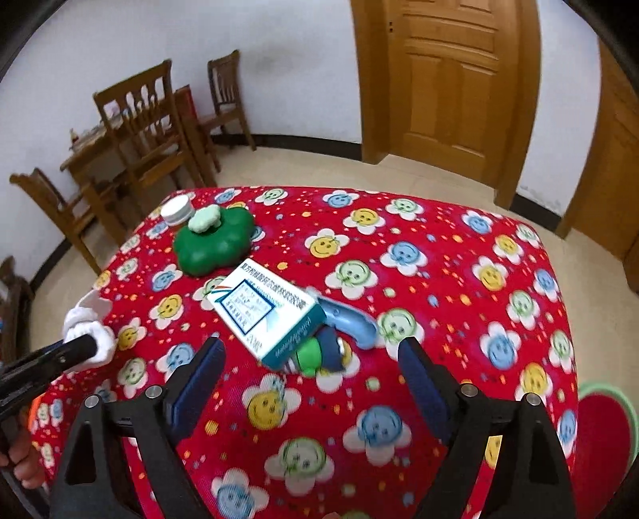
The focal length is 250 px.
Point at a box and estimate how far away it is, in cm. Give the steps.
Location: (267, 312)
Opposite edges: (237, 338), (291, 284)
Size in the image = sqrt((291 - 237)**2 + (338 - 284)**2) = 76 px
Physical size ~ 4.9 cm
Distance from the camera = focal length * physical size / size in the image = 250 * 4.9 / 76 = 16.1 cm
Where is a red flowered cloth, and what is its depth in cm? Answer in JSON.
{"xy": [464, 280], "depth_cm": 18.5}
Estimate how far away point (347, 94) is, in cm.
117.2
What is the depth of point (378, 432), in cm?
12.3
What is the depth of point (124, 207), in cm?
123.6
